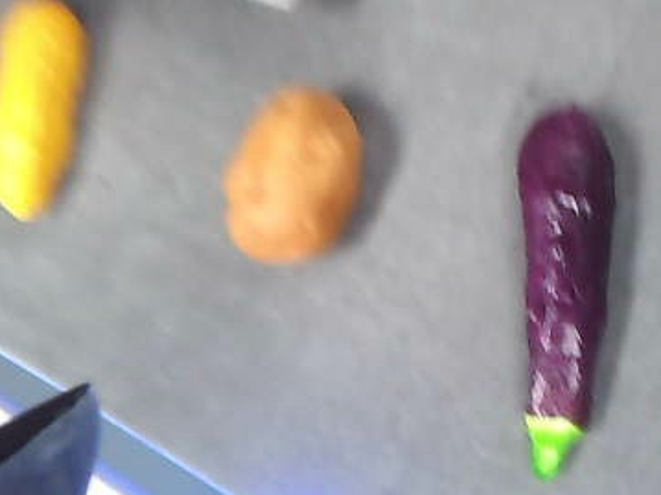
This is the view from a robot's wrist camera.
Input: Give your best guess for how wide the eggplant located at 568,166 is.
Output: 0.035 meters.
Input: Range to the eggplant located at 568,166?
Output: 0.368 meters.
